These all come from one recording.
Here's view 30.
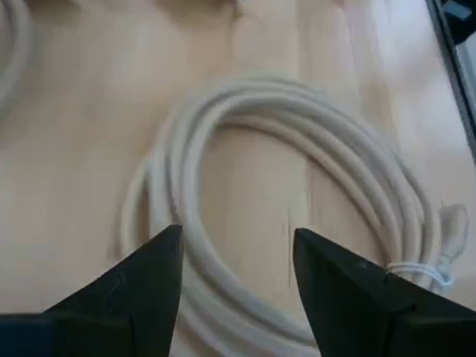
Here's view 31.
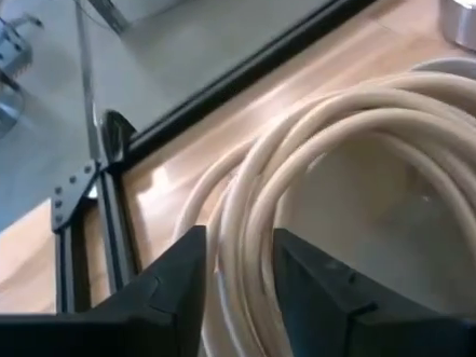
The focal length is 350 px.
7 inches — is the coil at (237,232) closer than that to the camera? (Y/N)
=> Y
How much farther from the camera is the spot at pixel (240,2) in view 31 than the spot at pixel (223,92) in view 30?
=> 84.0 inches
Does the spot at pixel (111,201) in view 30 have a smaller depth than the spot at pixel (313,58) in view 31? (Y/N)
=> Y
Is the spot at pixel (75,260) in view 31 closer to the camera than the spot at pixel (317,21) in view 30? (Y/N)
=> N
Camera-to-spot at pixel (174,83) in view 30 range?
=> 8.4 inches
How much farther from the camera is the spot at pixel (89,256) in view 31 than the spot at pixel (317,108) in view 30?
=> 4.4 inches
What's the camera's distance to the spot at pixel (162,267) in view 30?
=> 3.1 inches
